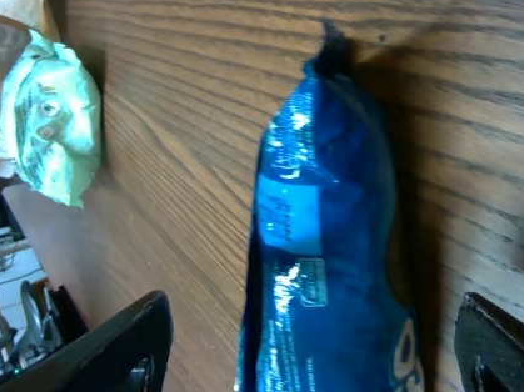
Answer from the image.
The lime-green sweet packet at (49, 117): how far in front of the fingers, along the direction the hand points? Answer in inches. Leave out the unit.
7.4

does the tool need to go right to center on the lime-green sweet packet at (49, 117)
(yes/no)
no

